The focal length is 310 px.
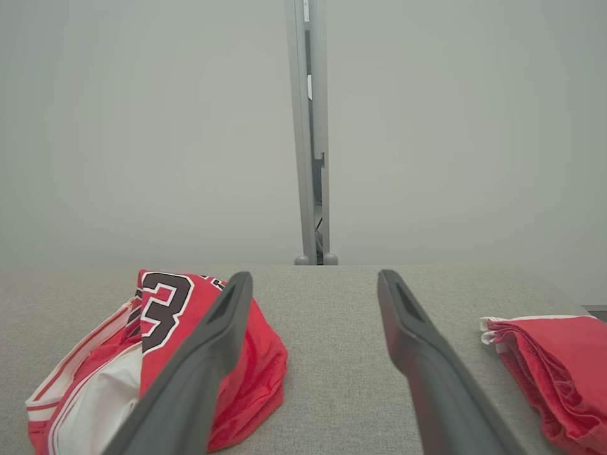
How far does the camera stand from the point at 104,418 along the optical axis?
0.212 m

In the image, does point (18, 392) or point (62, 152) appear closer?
point (18, 392)

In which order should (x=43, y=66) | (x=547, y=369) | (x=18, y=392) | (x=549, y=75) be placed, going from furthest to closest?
(x=43, y=66)
(x=549, y=75)
(x=18, y=392)
(x=547, y=369)

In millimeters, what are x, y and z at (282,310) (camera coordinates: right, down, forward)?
(-27, 107, 394)

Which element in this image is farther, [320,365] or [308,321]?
[308,321]

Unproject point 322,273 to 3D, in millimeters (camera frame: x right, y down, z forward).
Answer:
(30, 76, 503)

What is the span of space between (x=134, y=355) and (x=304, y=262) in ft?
2.021

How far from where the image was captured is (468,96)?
66.2 cm

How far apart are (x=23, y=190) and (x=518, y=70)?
1.186m

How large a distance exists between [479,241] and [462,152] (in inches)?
9.25

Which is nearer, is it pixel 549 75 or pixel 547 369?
pixel 547 369

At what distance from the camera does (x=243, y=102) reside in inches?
27.72

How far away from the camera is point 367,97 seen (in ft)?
2.247

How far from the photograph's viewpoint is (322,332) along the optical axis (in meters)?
0.351

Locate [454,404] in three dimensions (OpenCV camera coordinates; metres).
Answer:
(0.030, 0.035, 0.059)

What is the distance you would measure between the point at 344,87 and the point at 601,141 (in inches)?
22.67

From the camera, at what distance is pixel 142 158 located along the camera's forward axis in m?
0.761

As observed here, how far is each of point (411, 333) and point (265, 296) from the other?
0.370 meters

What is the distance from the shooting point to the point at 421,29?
62.8cm

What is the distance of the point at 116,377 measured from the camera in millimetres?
221

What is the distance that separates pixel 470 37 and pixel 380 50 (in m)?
0.175

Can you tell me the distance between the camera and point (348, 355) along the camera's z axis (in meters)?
0.314

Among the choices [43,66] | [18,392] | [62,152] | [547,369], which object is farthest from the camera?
[62,152]
